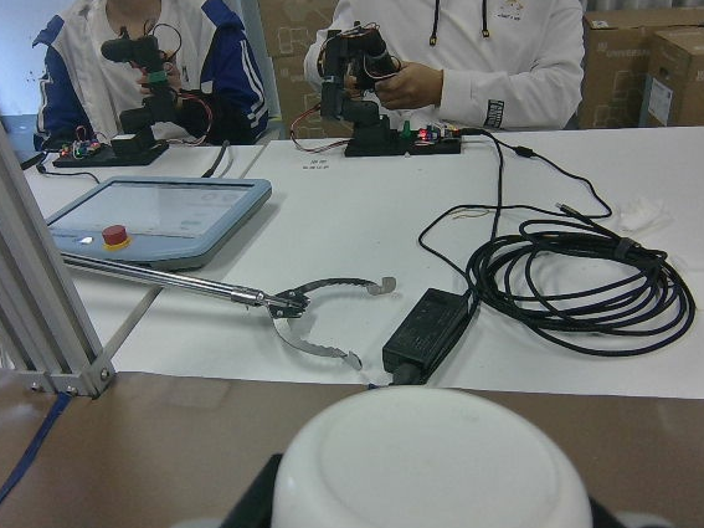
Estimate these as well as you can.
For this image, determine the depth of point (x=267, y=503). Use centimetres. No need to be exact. Estimated at 13 centimetres.
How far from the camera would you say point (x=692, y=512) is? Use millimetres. Roughly 323 millimetres from the viewpoint.
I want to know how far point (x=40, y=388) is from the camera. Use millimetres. 450 millimetres or so.
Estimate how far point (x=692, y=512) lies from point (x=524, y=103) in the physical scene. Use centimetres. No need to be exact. I'd say 96 centimetres.
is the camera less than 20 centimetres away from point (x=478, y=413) yes
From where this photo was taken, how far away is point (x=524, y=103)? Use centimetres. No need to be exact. 115 centimetres from the camera.
